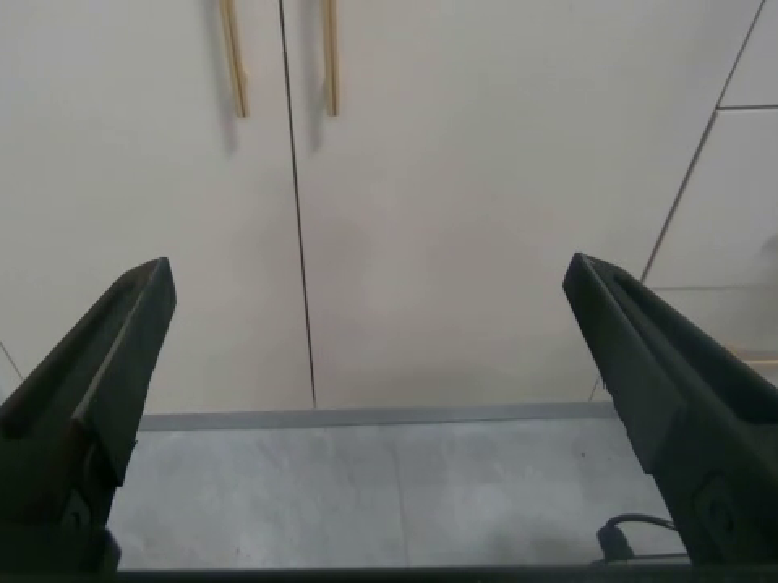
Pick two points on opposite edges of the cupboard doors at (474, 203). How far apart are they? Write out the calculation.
True size ≈ 39.7 cm
Edge pixels: (303, 203), (668, 203)
Size in the image = 668 - 303 = 365 px
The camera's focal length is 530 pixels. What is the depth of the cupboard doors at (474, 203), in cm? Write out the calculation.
Depth = focal length × true size / size in the image = 530 × 39.7 / 365 = 57.6 cm
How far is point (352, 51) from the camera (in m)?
0.457
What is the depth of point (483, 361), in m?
0.730
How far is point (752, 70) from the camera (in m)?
0.481
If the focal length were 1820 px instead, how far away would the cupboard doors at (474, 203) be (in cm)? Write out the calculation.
Depth = focal length × true size / size in the image = 1820 × 39.7 / 365 = 198.0 cm
